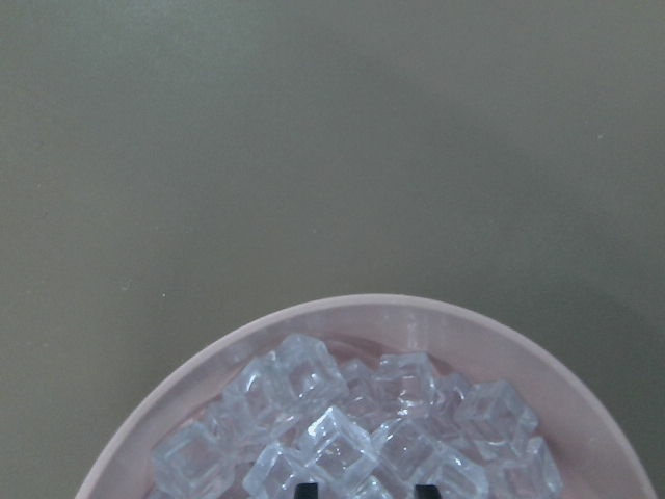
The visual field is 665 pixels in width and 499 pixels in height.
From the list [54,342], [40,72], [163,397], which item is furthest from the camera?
[40,72]

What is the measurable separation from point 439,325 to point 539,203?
129 millimetres

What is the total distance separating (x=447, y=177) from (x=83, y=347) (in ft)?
0.70

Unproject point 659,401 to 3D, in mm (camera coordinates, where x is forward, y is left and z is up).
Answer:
(270, -184, -84)

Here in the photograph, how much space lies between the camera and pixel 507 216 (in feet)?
0.93

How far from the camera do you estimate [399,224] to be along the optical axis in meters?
0.27

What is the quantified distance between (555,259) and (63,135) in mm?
282

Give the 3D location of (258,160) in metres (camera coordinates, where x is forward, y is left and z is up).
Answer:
(0.269, 0.042, 0.051)

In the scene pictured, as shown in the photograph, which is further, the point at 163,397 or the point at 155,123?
the point at 155,123

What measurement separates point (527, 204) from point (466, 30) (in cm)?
11.8

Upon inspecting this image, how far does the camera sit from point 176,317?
24.6cm

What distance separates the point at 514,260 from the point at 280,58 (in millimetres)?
180

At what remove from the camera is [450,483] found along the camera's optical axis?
0.19m

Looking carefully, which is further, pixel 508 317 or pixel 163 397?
pixel 508 317

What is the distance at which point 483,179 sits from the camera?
0.28 metres

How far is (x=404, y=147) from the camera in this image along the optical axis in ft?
0.93

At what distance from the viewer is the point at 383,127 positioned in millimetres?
284

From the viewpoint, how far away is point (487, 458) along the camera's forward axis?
0.634ft

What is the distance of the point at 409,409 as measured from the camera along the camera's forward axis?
19.6 cm

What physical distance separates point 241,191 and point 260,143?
0.03 metres

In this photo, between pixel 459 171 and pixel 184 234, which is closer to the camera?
pixel 184 234

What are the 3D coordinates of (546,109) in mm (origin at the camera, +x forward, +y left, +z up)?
(301, -133, 89)

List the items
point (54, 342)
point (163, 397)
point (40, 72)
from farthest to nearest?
point (40, 72)
point (54, 342)
point (163, 397)
